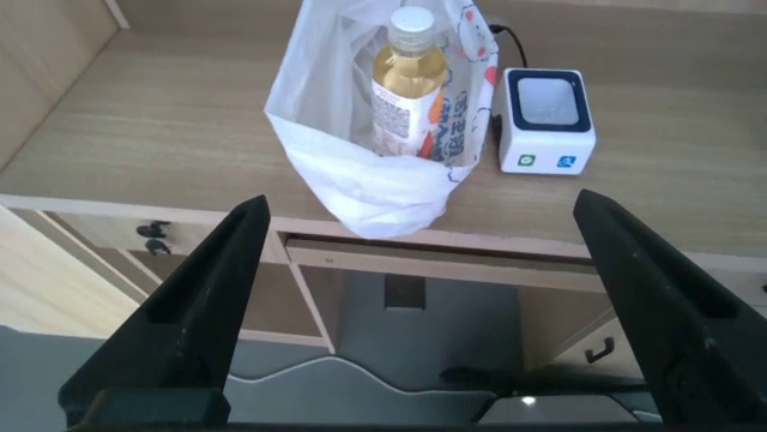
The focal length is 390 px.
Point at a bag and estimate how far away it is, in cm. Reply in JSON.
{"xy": [358, 168], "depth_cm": 36.3}
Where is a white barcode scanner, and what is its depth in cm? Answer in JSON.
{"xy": [548, 118], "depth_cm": 43.6}
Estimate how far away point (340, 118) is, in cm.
47.2
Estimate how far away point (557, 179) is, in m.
0.464
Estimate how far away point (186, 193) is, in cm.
44.3
